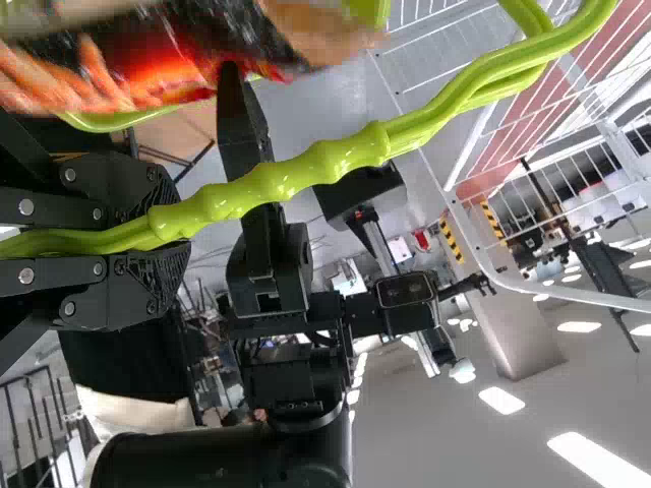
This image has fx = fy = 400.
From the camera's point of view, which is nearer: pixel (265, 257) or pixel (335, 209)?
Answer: pixel (265, 257)
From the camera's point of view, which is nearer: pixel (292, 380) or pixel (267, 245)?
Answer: pixel (267, 245)
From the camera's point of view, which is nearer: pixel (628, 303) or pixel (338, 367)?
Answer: pixel (338, 367)
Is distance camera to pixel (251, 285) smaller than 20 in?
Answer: yep
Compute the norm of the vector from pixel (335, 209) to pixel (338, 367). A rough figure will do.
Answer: 88 in
